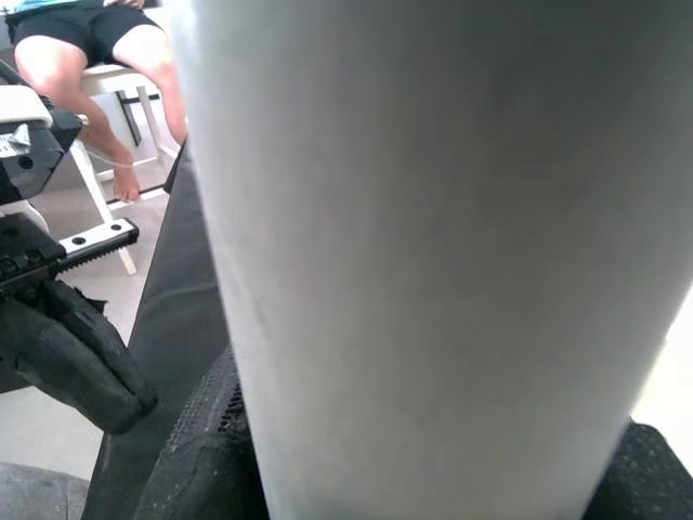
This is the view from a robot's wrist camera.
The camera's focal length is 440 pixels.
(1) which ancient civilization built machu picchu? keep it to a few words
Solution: the inca
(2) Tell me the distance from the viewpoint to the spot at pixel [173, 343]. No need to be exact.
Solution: 0.22 m
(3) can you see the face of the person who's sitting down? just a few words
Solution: no, it's out of view
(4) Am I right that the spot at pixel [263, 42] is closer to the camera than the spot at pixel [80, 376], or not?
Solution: Yes
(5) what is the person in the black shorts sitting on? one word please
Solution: stool
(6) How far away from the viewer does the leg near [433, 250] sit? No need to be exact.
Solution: 0.05 m
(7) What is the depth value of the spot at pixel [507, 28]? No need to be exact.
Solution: 0.04 m
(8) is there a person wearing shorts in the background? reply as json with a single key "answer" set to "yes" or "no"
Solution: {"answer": "yes"}
